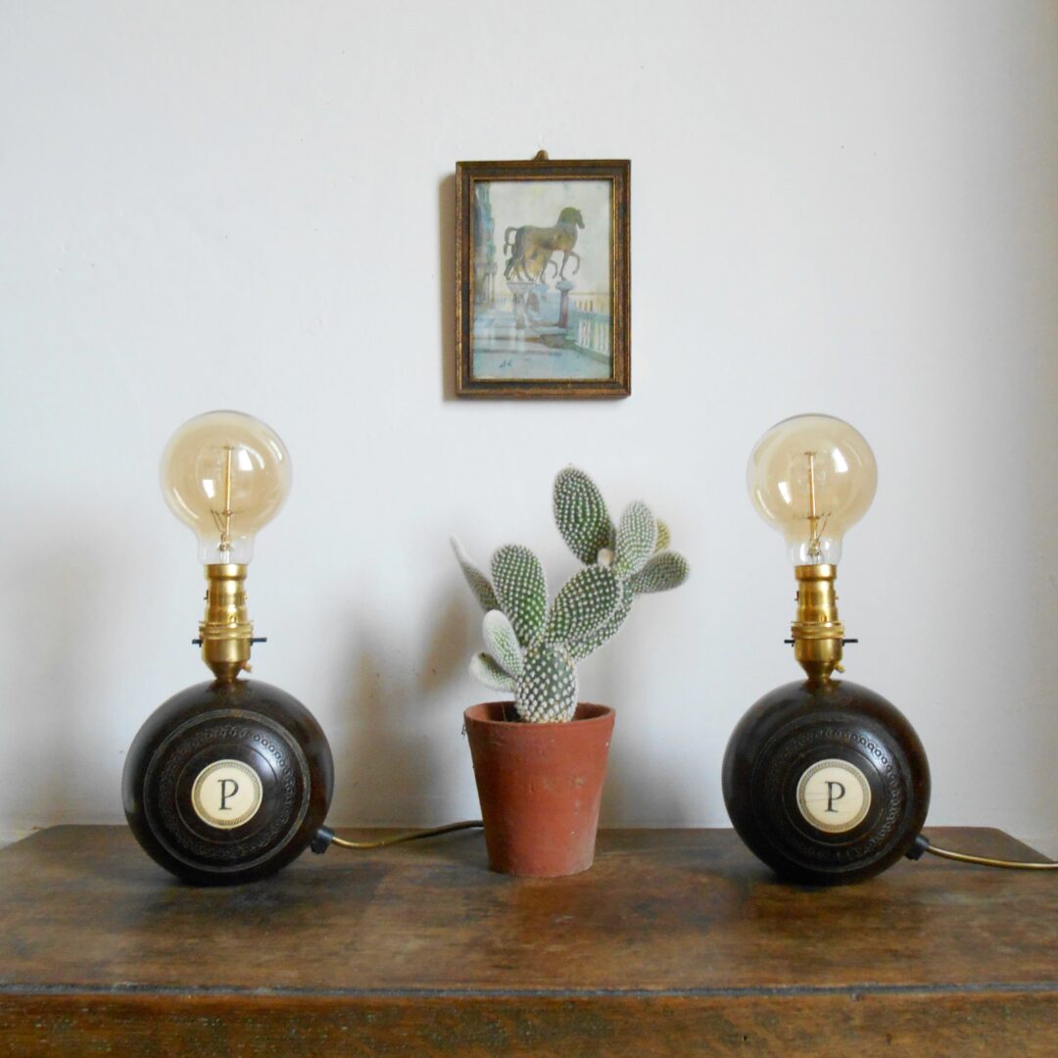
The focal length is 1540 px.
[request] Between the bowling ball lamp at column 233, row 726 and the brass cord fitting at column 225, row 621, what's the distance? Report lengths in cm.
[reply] 6.8 cm
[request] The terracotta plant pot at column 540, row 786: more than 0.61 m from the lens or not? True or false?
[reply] true
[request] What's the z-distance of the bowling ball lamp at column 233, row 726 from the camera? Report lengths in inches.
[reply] 36.0 in
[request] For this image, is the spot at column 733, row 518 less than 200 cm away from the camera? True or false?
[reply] true
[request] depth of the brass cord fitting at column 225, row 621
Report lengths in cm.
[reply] 94.4 cm
